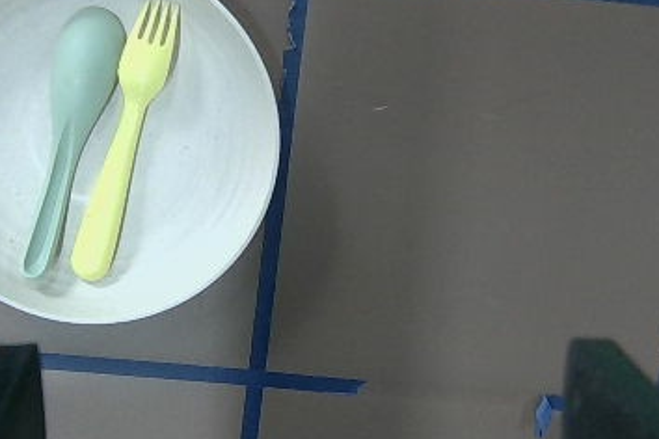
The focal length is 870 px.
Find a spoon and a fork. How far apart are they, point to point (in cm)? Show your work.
Spoon: pixel (88, 47), depth ≈ 44.9 cm
Fork: pixel (146, 56), depth ≈ 44.9 cm
Offset in the image plane ≈ 3.0 cm
Depth offset = 44.9 - 44.9 = 0.0 cm
Total distance = √(offset in the image plane² + depth offset²) = √(3.0² + 0.0²) = 3.0 cm
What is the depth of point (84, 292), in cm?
47.3
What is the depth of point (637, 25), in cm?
46.4
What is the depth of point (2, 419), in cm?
12.2
